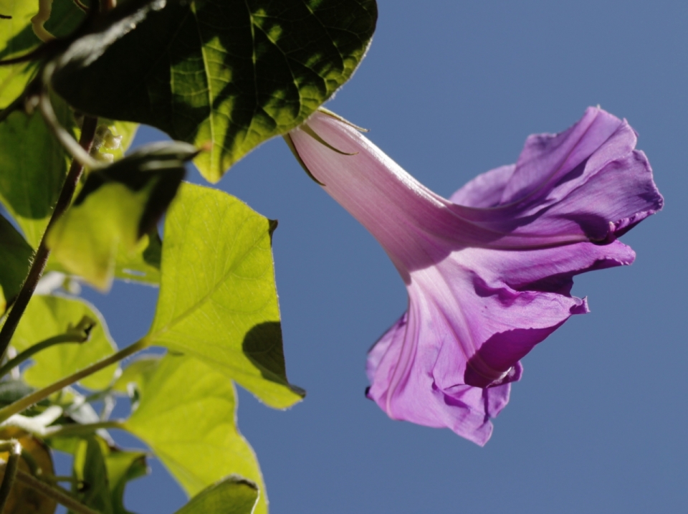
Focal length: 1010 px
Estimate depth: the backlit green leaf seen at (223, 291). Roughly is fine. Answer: 17 centimeters
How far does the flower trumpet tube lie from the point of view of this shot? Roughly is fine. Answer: 17 centimeters
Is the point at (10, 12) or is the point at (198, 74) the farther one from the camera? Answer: the point at (10, 12)
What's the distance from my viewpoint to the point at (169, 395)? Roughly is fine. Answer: 22 centimeters
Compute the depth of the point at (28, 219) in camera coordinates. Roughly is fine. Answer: 19 centimeters
